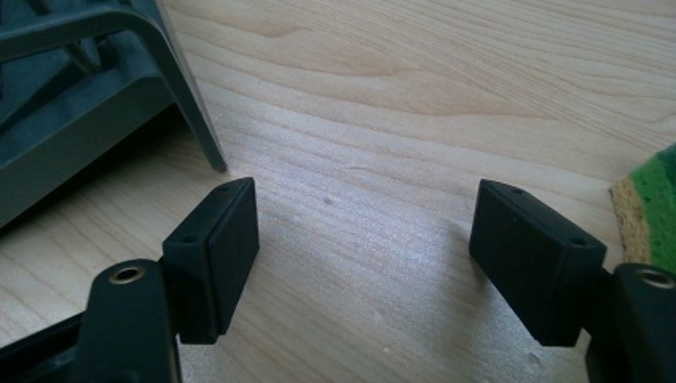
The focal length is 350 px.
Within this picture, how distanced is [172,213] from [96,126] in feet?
0.12

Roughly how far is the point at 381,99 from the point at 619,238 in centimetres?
9.1

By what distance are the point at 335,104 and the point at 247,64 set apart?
0.139 ft

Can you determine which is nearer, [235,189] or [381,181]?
[235,189]

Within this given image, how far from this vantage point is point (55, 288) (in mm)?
99

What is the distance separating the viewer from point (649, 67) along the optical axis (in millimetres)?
144

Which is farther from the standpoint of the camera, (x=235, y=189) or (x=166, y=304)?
(x=235, y=189)

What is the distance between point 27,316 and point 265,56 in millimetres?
118

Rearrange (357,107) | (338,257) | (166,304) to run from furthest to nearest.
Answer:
(357,107)
(338,257)
(166,304)

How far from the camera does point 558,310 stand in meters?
0.06

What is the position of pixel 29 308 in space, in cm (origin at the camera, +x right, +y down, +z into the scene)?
(-8.6, 3.3, 9.6)

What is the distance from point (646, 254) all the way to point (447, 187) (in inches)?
2.26

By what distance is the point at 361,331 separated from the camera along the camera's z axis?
0.09 m

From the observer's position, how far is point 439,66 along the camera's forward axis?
0.469 ft

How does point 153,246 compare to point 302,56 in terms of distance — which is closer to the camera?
point 153,246

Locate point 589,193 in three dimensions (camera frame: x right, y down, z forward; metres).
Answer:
(0.084, 0.001, 0.114)

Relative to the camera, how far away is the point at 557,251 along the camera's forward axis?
62mm

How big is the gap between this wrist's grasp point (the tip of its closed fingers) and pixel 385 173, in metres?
0.02

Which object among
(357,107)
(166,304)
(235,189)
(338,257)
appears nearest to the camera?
(166,304)

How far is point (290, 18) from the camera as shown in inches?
6.18

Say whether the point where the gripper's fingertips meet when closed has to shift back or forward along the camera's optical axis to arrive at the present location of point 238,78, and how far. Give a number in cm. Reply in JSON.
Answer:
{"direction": "forward", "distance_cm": 2.6}

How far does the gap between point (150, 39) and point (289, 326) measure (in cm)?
7.6

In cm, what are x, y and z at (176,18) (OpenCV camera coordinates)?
(-7.4, -7.9, 15.7)

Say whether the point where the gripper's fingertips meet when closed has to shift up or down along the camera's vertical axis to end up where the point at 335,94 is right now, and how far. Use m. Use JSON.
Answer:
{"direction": "up", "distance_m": 0.044}

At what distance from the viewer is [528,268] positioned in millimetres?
70

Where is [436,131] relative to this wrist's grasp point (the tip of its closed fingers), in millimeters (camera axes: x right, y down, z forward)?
(27, -28, 14)

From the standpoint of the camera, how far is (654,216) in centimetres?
9.6
